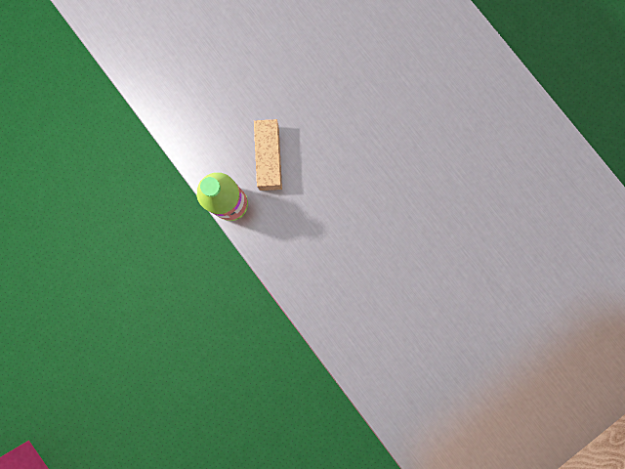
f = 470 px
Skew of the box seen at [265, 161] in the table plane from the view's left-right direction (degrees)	87
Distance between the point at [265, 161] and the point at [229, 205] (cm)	14
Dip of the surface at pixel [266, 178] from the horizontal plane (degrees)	0
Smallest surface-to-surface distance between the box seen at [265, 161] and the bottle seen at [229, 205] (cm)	3
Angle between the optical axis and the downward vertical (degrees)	5
